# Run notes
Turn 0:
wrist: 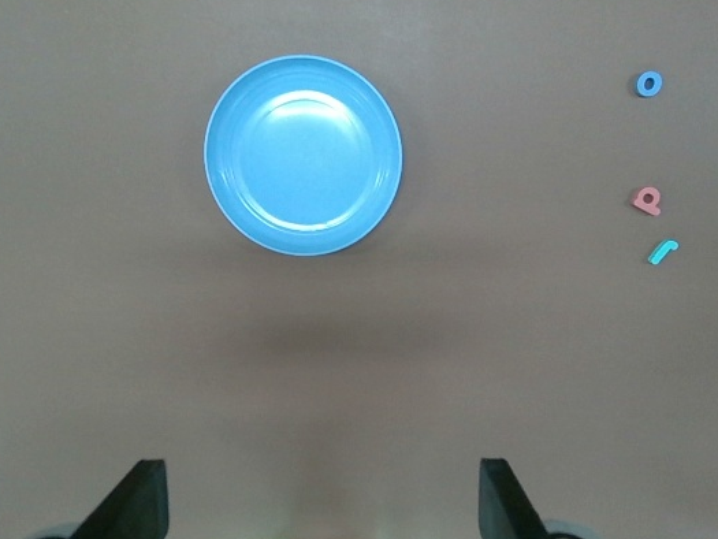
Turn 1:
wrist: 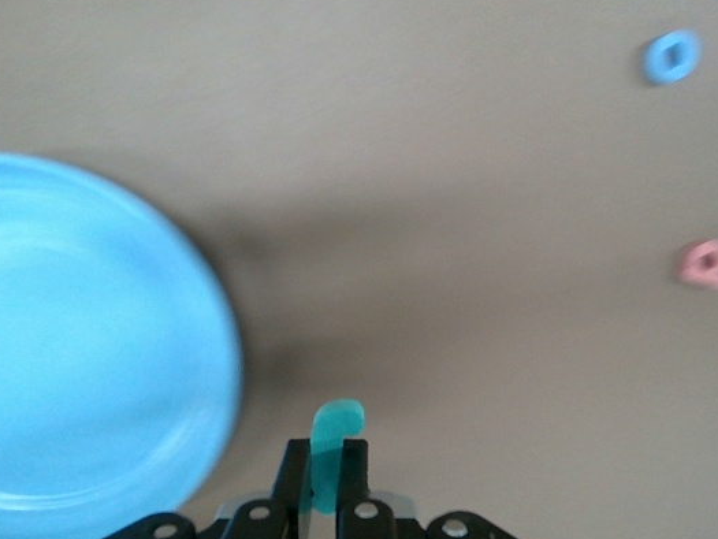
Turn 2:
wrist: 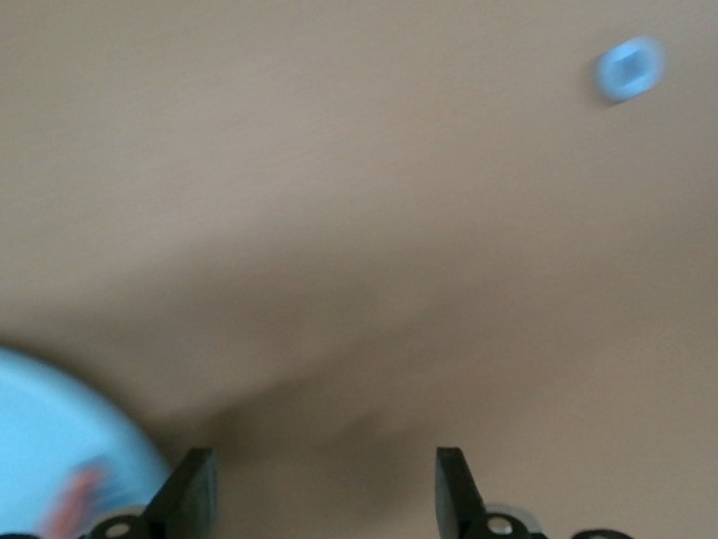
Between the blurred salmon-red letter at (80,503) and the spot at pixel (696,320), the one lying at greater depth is the spot at pixel (696,320).
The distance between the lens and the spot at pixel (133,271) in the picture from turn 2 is 20.8 centimeters.
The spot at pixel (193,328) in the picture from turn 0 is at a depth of 59.6 centimeters.
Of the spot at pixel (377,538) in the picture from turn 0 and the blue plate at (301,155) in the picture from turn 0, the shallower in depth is the blue plate at (301,155) in the picture from turn 0.
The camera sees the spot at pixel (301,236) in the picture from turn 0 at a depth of 55.8 centimeters.
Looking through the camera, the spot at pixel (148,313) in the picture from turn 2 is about 21.0 centimeters away.
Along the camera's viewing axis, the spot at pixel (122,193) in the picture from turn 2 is 20.5 centimeters out.
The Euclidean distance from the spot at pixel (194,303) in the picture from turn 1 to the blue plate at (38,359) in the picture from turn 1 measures 8.0 centimeters.
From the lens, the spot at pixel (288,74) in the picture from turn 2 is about 21.5 centimeters away.
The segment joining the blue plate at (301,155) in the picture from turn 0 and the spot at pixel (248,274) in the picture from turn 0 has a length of 14.2 centimeters.
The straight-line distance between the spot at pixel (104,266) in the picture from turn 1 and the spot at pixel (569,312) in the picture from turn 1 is 24.8 centimeters.
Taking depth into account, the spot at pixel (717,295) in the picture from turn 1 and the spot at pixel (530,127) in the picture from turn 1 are 16.1 centimeters apart.
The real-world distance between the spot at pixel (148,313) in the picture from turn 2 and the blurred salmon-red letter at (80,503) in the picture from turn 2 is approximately 7.5 centimeters.
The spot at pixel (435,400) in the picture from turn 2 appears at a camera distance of 23.9 centimeters.
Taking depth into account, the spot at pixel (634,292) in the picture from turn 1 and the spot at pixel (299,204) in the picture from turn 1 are 20.0 centimeters apart.
